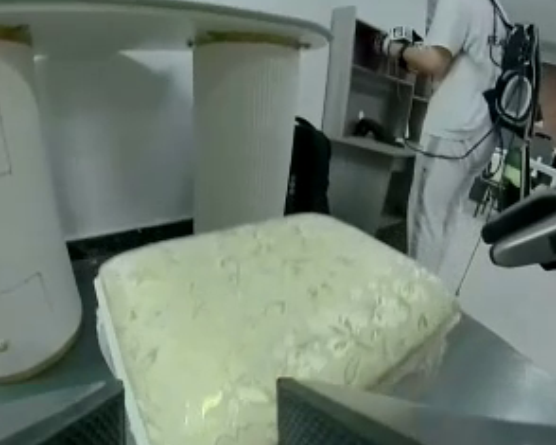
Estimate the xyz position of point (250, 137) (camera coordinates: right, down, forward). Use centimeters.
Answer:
(-6.3, -21.4, 70.9)

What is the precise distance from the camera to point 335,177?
149.9 centimetres

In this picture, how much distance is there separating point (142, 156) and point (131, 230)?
314 mm

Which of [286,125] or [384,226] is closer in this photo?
[286,125]

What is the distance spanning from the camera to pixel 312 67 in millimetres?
1284

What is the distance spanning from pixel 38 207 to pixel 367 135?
1.622 meters

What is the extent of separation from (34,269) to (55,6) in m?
0.497

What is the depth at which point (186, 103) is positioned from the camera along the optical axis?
1.036 meters

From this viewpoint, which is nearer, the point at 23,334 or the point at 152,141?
the point at 23,334

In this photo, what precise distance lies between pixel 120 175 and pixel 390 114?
164.4cm

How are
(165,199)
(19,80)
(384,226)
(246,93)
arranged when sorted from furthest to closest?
(384,226)
(165,199)
(246,93)
(19,80)

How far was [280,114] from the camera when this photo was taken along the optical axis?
2.396 ft

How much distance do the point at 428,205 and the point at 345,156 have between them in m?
0.445

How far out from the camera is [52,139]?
0.740 meters

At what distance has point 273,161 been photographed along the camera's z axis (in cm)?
77.5

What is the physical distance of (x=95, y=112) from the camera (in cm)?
81.6

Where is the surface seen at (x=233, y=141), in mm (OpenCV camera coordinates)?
(-106, -206, 705)

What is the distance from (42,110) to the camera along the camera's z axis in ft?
2.257

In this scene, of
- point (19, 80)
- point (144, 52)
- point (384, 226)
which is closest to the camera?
point (19, 80)

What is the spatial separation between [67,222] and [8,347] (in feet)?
1.962

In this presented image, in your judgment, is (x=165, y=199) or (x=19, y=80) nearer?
(x=19, y=80)

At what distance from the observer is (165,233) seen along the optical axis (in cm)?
117.4

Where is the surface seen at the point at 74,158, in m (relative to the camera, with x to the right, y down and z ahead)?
(-0.692, -0.243, 0.818)
